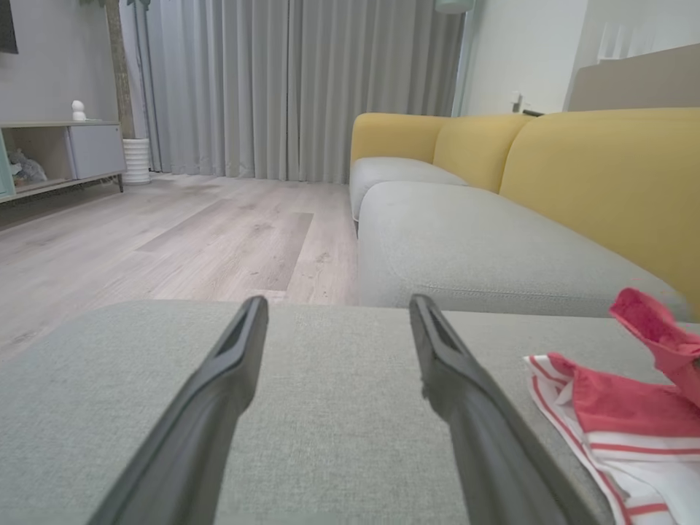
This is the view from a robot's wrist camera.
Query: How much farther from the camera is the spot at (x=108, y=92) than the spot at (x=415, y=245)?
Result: Roughly 84.3 inches.
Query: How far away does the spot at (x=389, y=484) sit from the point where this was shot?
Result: Looks like 7.8 inches.
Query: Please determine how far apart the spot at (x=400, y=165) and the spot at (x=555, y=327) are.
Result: Looks like 75.7 inches.
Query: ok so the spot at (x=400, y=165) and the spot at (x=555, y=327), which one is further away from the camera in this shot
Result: I'd go with the spot at (x=400, y=165).
